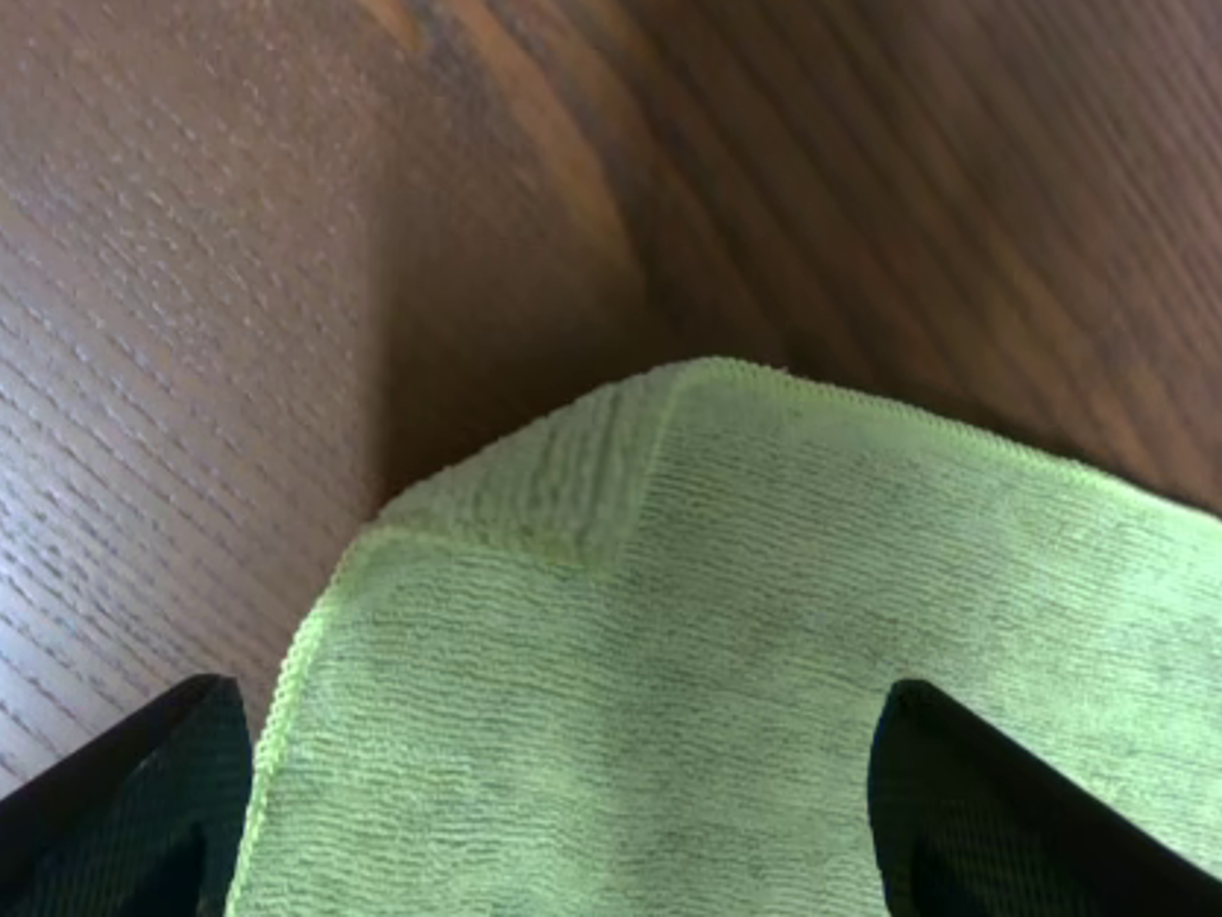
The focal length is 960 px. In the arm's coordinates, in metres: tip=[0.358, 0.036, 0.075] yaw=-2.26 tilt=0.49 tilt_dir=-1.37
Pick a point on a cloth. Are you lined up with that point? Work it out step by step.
Cloth: at (613, 634)
Spot straight below the gripper: (405, 540)
Error right in the image ~ 0.040 m
Error up in the image ~ -0.020 m
Image right, in the arm's axes = (cos(yaw), sin(yaw)) = (cos(-2.26), sin(-2.26)) = (-0.636, -0.772)
Image up, in the arm's axes = (-sin(yaw), cos(yaw)) = (0.772, -0.636)
Move = error right * image right + error up * image up = 0.040 * (-0.636, -0.772) + (-0.020) * (0.772, -0.636) = (-0.041, -0.018) m
New position = tip + move = (0.358, 0.036) + (-0.041, -0.018) = (0.317, 0.018) m
Distance to move = sqrt((-0.041)**2 + (-0.018)**2) = 0.045 m
Lined up (within 0.02 m)? 0.045 >= 0.02, so no
